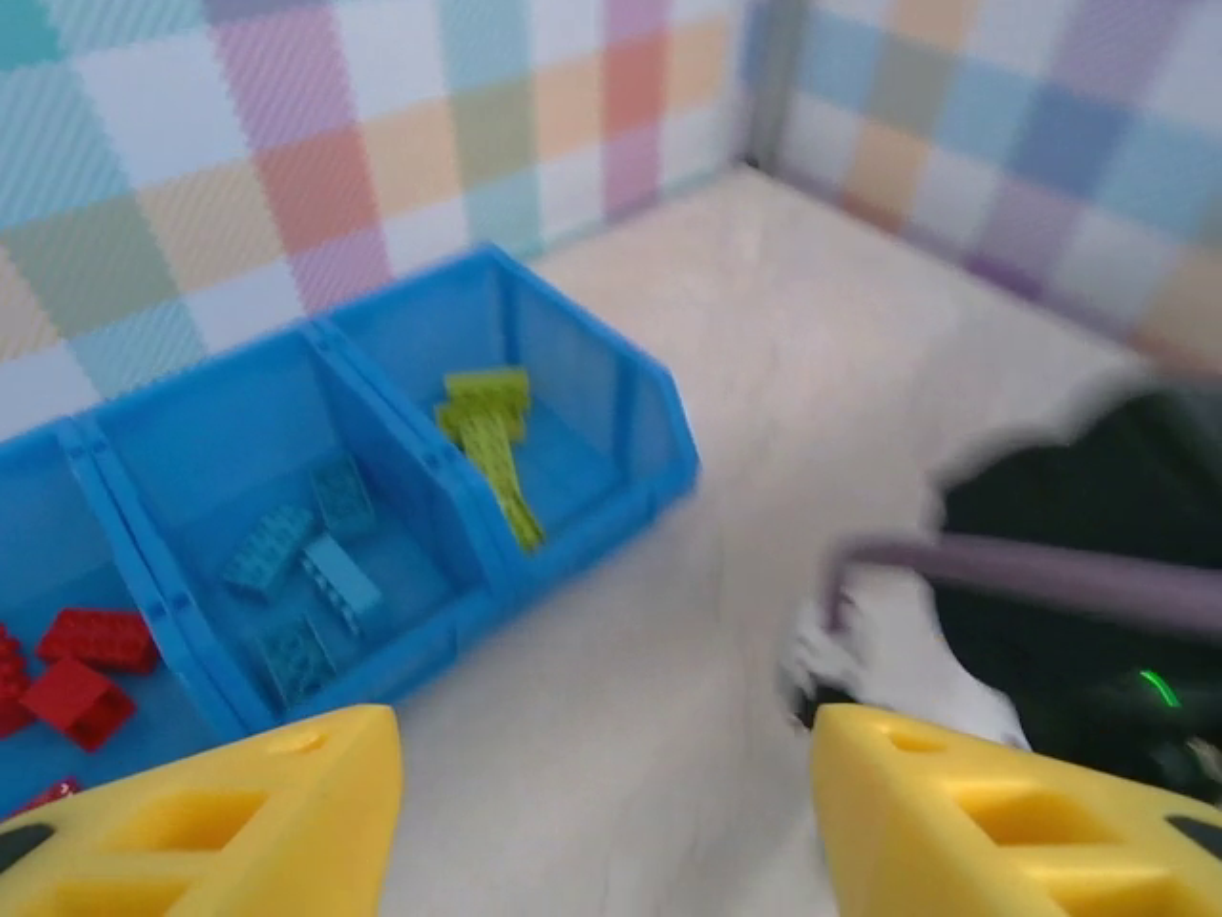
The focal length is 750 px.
[request] Would a 30 centimeters slot accommodate the blue tray seen at [214, 447] widthwise?
[reply] yes
[request] Quick question, how long is the red lego seen at [79, 702], in centimeters? No need to be exact.
[reply] 5 centimeters
[request] What's the depth to the small blue brick seen at [340, 581], in centimeters? No need to be exact.
[reply] 46 centimeters
[request] Where along the depth axis is the blue tray seen at [214, 447], counting from the camera, in centimeters? No need to be exact.
[reply] 51 centimeters
